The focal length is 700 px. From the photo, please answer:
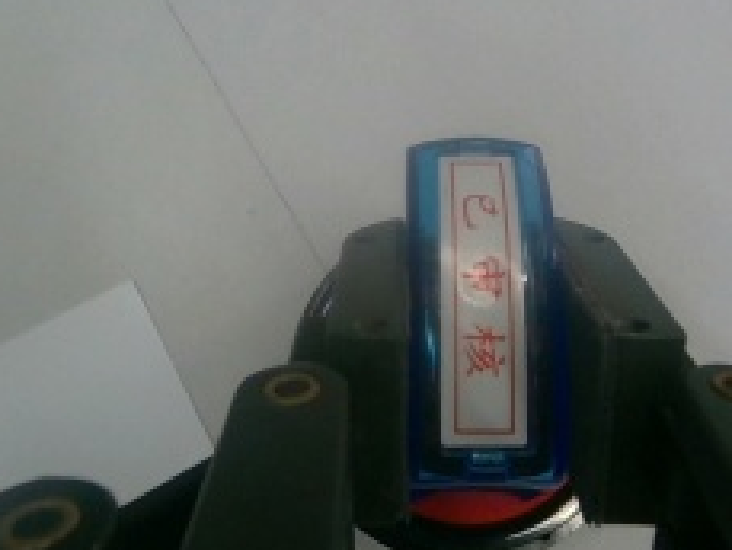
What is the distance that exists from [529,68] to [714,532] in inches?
5.47

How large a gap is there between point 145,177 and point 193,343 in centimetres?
4.2

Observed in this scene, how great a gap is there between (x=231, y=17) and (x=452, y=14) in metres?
0.058

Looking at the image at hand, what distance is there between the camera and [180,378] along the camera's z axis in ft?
0.491

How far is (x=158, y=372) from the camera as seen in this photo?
15.0 centimetres

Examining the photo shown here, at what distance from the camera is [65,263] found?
0.516 feet

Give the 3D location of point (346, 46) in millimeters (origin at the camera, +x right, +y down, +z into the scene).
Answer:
(-5, -59, 178)

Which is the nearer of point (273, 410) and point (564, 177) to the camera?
point (273, 410)

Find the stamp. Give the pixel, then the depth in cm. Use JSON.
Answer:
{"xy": [481, 314], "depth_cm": 8.5}

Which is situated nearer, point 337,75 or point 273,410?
point 273,410

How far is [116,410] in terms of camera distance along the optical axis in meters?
0.147

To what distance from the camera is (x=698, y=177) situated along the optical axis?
168mm

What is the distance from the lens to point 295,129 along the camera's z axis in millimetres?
169

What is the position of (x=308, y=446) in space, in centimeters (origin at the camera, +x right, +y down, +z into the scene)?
(-0.5, 1.5, 6.2)

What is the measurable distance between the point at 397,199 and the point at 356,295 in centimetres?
8.5

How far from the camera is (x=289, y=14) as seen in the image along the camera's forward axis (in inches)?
7.10

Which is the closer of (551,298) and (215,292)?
(551,298)

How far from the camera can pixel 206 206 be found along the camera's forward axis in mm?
162
